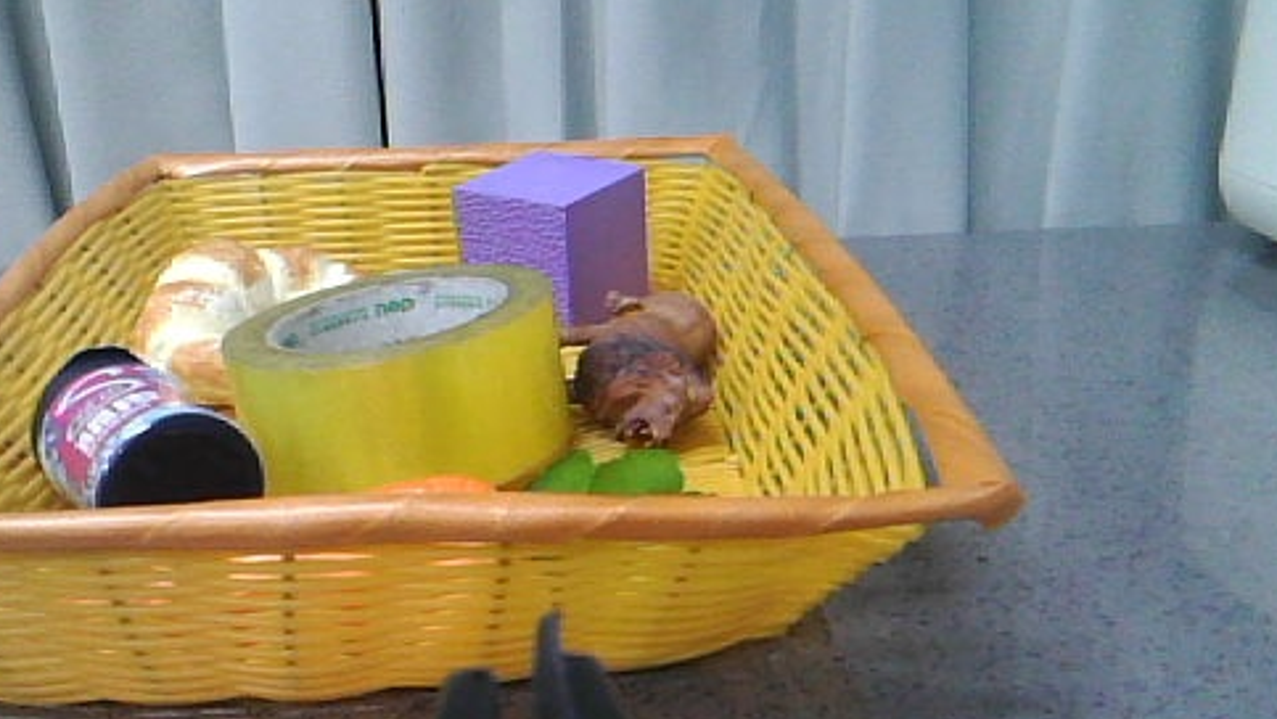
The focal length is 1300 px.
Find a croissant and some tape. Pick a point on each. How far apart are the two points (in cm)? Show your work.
Croissant: pixel (220, 281), depth ≈ 49.9 cm
Tape: pixel (408, 374), depth ≈ 38.2 cm
Offset across the image ≈ 8.9 cm
Depth offset = 49.9 − 38.2 = 11.7 cm
Distance = √(offset across the image² + depth offset²) = √(8.9² + 11.7²) = 14.7 cm
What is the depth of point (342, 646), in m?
0.289
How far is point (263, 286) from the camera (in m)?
0.510
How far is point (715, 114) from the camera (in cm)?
75.1
